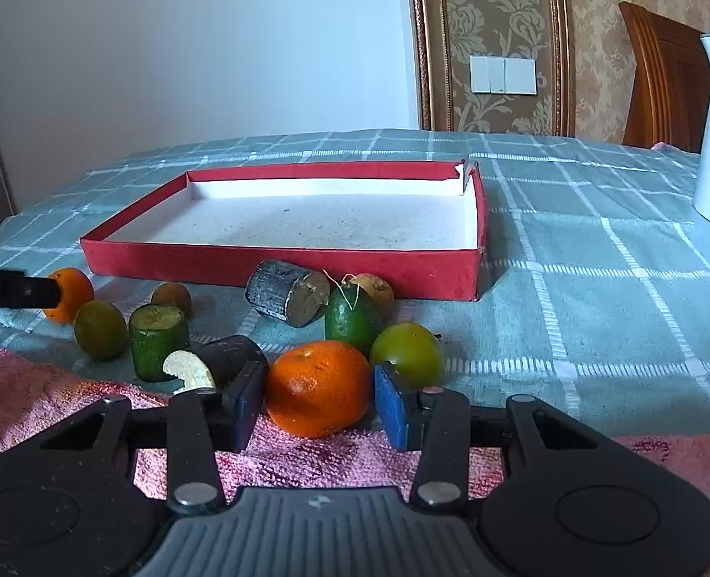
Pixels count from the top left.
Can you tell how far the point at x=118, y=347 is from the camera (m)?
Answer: 0.213m.
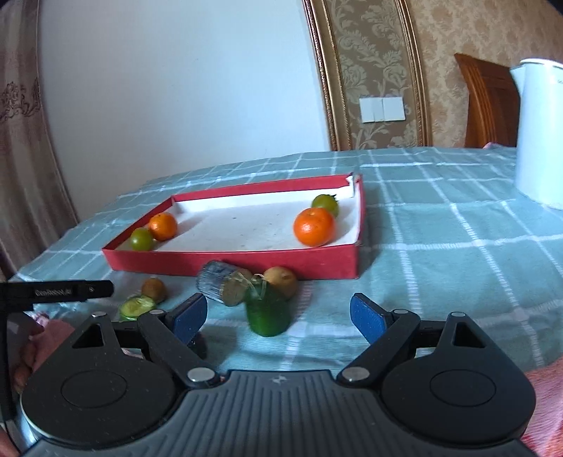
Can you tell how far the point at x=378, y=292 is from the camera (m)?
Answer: 0.197m.
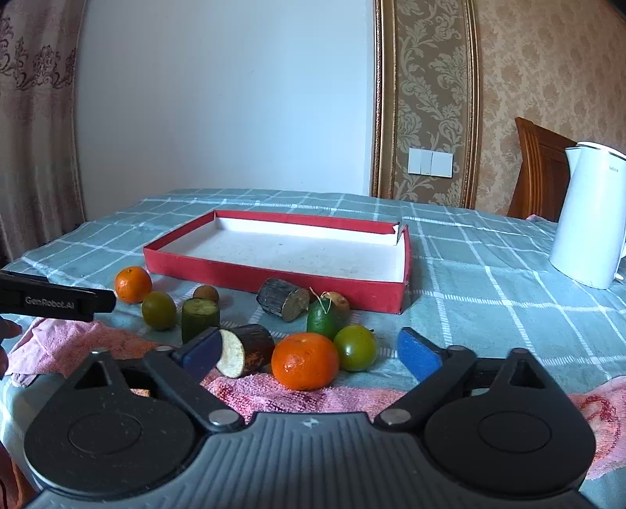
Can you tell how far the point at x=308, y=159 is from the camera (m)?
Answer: 0.995m.
